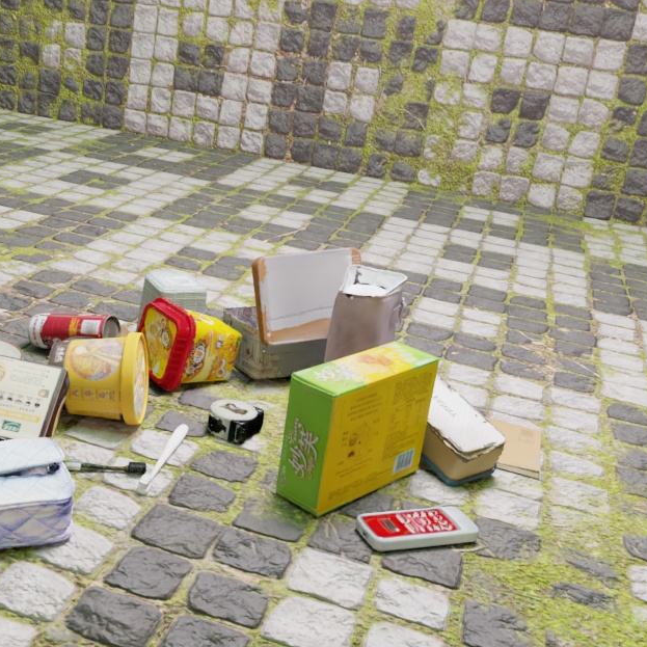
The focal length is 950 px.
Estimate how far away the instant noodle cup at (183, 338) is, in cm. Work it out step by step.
Edge pixels: (142, 337), (241, 337)
Physical size parallel to the image plane ≈ 14.3 cm
Apparent size = 241 - 142 = 99 px
Distance from the camera = focal length × physical size / apparent size = 950 × 14.3 / 99 = 137.2 cm
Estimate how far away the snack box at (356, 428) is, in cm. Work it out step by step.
Edge pixels: (276, 492), (436, 358)
Physical size parallel to the image plane ≈ 24.8 cm
Apparent size = √((436 - 276)² + (492 - 358)²) = 209 px
Distance from the camera = focal length × physical size / apparent size = 950 × 24.8 / 209 = 112.7 cm
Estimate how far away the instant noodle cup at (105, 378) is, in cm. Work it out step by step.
Edge pixels: (49, 361), (147, 361)
Physical size parallel to the image plane ≈ 12.7 cm
Apparent size = 147 - 49 = 98 px
Distance from the camera = focal length × physical size / apparent size = 950 × 12.7 / 98 = 123.1 cm
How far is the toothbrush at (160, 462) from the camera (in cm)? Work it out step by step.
Edge pixels: (186, 424), (138, 492)
Physical size parallel to the image plane ≈ 10.1 cm
Apparent size = √((186 - 138)² + (492 - 424)²) = 83 px
Distance from the camera = focal length × physical size / apparent size = 950 × 10.1 / 83 = 115.6 cm
